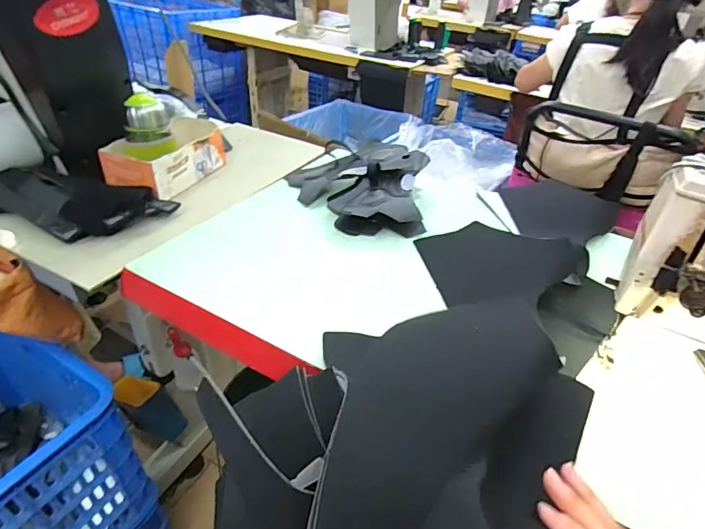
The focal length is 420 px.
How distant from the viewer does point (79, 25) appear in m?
0.58

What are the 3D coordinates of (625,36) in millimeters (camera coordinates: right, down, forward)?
(682, -569, 1020)

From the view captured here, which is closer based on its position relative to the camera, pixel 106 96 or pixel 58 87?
pixel 58 87

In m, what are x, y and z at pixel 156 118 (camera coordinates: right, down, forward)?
(-0.298, -0.225, 0.661)

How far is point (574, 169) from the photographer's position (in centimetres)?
101.0

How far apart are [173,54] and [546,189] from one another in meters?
0.77

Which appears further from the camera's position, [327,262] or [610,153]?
[610,153]

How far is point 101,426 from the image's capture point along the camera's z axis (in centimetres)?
60.2

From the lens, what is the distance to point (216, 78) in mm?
2150

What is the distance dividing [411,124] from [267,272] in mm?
1059

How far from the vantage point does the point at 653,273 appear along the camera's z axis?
379 mm

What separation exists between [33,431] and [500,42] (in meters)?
2.79

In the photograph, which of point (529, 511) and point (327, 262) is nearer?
point (529, 511)

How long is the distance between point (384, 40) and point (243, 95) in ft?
2.95

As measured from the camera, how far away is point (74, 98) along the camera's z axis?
0.62m

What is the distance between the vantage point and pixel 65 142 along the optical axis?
654 millimetres

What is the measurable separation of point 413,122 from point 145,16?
1406 millimetres

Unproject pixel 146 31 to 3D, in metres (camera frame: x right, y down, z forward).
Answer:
(-0.958, -1.096, 2.026)

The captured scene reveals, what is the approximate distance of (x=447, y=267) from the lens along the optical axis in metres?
0.58

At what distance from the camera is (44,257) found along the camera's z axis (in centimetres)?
55.7

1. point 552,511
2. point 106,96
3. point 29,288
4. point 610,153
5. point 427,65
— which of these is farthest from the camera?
point 427,65

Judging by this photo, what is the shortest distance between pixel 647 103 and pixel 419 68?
81.7 cm

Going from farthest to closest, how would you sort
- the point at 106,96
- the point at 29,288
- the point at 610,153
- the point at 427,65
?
the point at 427,65
the point at 610,153
the point at 106,96
the point at 29,288
